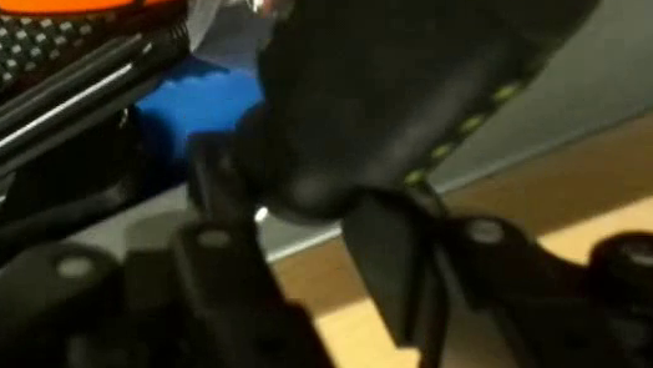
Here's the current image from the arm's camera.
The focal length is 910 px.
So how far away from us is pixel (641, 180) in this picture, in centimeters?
Roughly 18.7 centimeters from the viewpoint.
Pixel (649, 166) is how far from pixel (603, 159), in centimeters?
Looks like 0.9 centimeters.
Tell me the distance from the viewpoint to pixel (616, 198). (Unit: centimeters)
Looks like 18.7 centimeters.
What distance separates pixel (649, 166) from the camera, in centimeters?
Its depth is about 18.8 centimeters.
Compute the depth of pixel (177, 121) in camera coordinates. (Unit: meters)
Roughly 0.273 meters from the viewpoint.
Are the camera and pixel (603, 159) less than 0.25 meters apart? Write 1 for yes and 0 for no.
1
